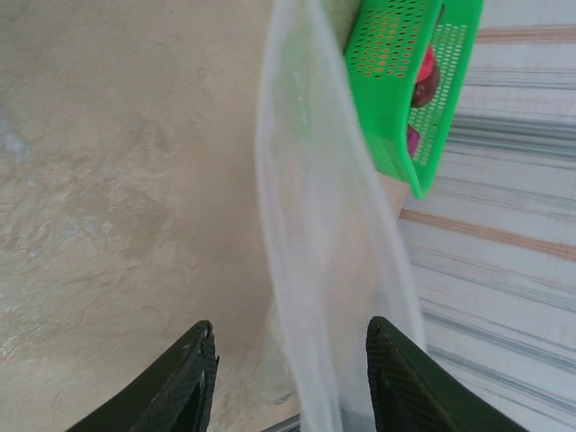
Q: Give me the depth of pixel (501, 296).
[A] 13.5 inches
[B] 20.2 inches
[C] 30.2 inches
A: C
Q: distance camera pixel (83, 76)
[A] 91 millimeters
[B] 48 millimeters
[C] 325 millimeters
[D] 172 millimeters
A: D
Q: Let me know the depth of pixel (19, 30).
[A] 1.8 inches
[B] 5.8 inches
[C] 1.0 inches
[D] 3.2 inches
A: B
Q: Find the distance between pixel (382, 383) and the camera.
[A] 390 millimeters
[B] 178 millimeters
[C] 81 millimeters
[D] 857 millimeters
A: C
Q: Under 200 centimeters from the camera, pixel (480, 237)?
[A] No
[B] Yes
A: B
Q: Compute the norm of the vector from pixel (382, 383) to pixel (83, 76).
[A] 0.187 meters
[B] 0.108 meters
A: A
